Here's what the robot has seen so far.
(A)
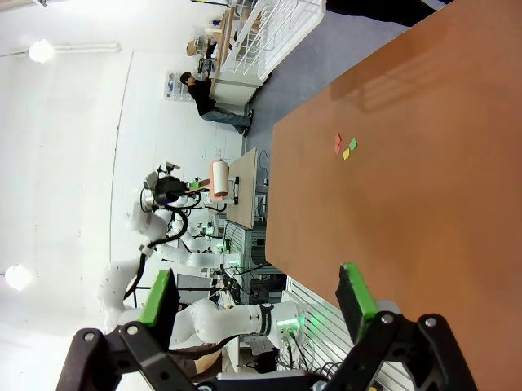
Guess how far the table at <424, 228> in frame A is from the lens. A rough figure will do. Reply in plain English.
Somewhere near 442 mm.
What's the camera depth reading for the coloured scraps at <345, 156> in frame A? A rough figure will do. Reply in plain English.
Approximately 725 mm.
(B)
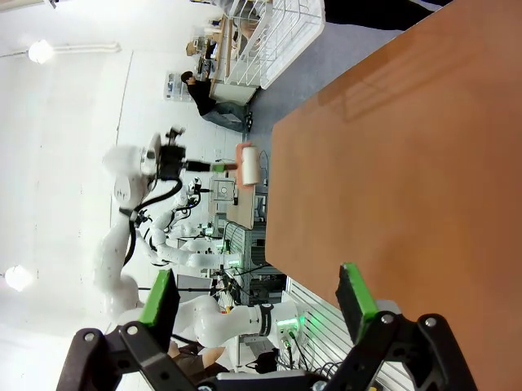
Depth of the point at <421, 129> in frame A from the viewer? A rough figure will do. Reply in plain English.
The point at <421, 129> in frame A sits about 461 mm away.
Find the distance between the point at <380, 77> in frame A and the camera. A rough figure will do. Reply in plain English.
It's roughly 584 mm from the lens.
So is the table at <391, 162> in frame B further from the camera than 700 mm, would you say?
No.
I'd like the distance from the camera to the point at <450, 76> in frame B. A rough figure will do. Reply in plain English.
It's 385 mm away.
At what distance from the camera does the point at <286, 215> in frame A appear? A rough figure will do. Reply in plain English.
1138 mm from the camera.
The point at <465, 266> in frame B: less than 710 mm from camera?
Yes.
